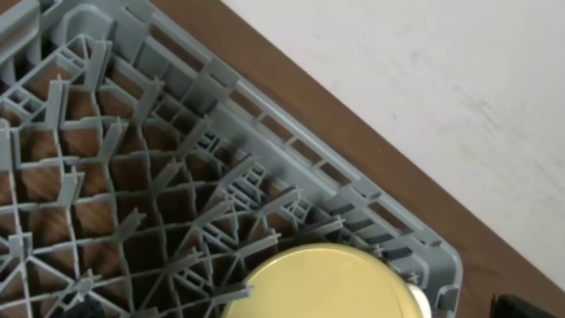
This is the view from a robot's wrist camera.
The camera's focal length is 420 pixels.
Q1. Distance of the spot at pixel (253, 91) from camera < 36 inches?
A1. yes

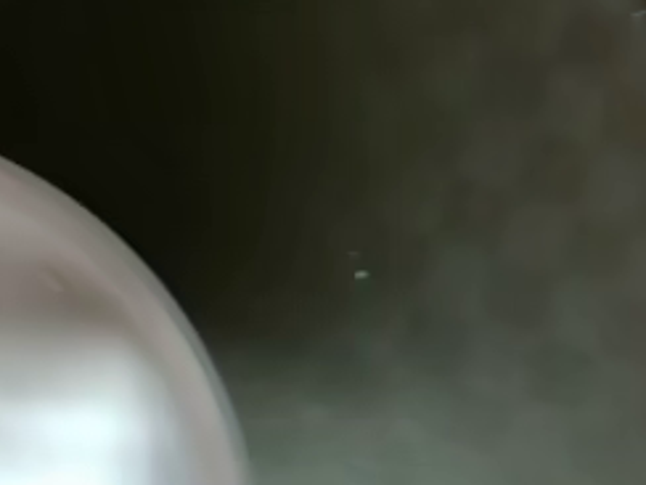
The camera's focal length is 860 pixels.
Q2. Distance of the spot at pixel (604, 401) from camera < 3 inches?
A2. no

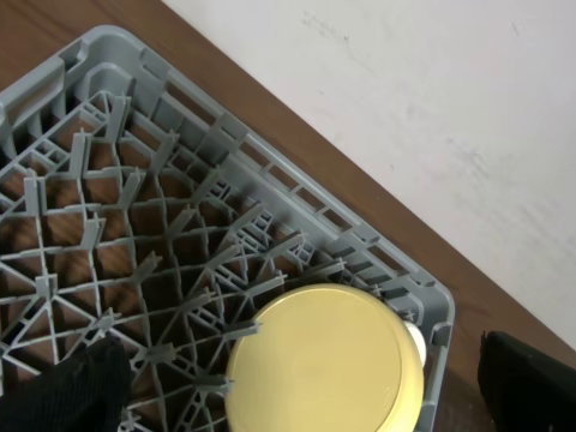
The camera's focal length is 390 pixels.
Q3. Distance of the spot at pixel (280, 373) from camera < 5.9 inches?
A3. no

